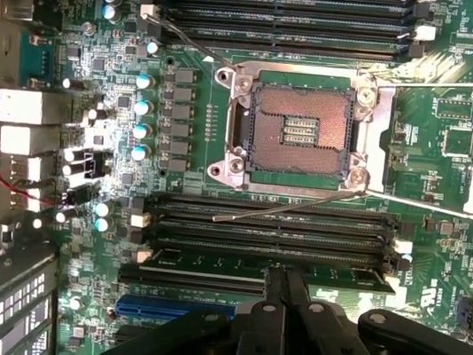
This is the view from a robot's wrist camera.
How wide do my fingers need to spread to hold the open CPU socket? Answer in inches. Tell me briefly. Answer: The open CPU socket has a width of 3 inches.
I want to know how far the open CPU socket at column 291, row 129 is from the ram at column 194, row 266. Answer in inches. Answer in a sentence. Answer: The distance from the open CPU socket to the ram is 4 inches.
